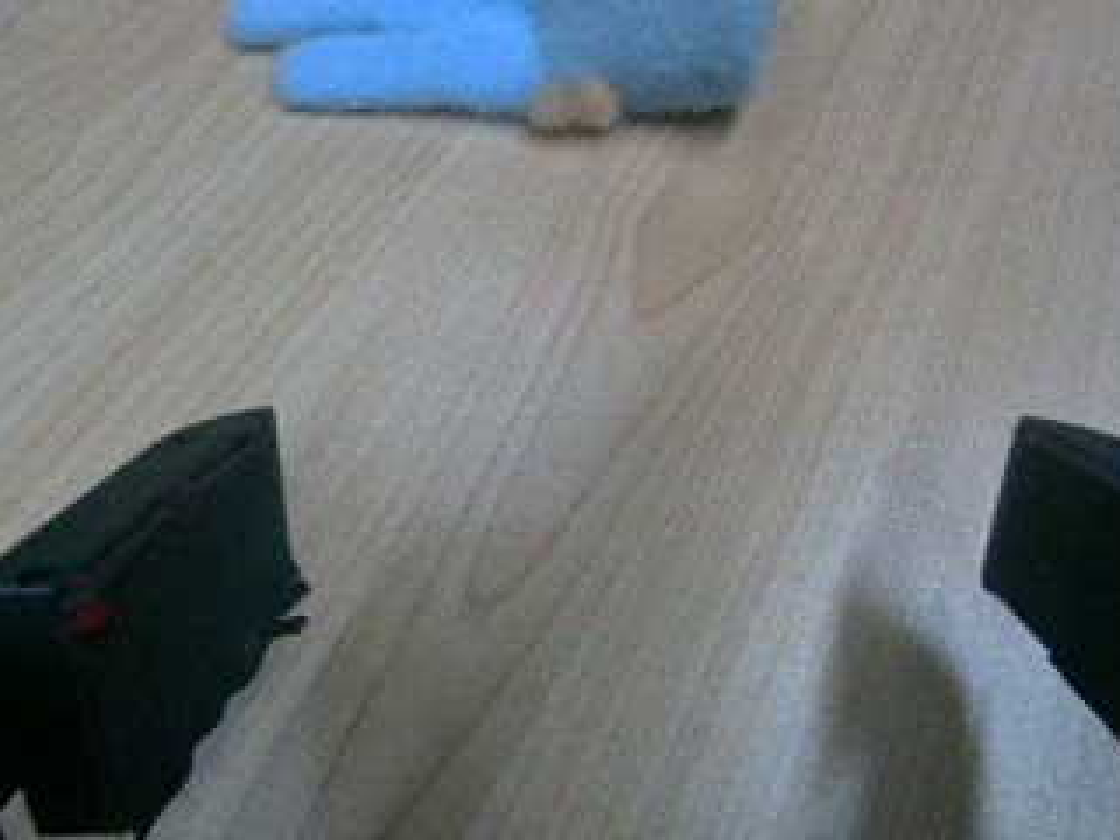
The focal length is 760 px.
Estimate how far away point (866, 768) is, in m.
0.095
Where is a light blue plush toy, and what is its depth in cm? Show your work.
Pixel: (568, 61)
Edges: (278, 64), (757, 64)
Size in pixels = 757 - 278 = 479 px
Physical size ≈ 10.3 cm
Depth = focal length · physical size / size in pixels = 760 · 10.3 / 479 = 16.3 cm
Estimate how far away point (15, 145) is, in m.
0.163
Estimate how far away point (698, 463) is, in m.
0.119
